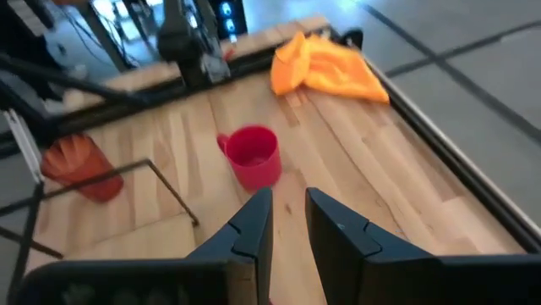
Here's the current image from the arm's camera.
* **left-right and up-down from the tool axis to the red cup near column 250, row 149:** Left 5 cm / down 12 cm.
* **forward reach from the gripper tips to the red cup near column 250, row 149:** 37 cm.
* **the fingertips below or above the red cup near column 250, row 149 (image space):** Below.
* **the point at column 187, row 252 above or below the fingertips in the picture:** Below.
